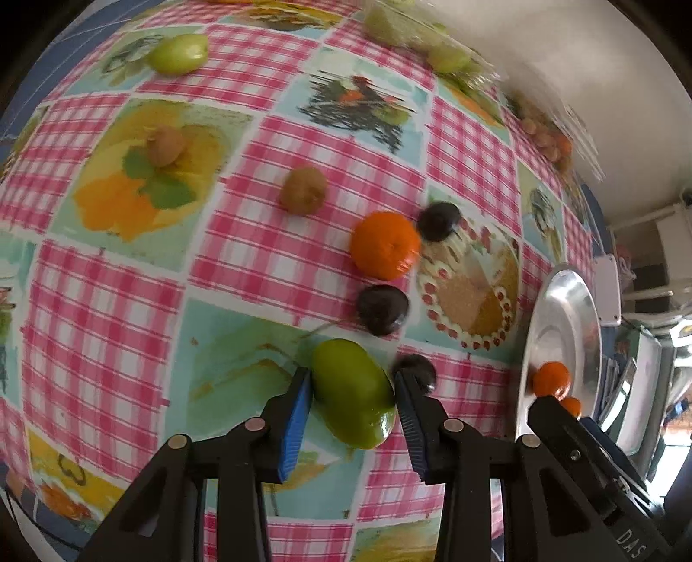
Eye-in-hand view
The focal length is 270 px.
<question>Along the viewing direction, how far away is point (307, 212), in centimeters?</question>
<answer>13.0</answer>
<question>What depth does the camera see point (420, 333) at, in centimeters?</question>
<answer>16.0</answer>
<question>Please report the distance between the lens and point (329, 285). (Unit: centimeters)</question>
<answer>14.2</answer>
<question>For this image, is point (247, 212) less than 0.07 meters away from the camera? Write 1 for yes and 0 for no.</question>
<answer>0</answer>
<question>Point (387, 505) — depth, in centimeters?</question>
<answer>13.8</answer>
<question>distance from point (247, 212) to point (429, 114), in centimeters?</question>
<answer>18.8</answer>
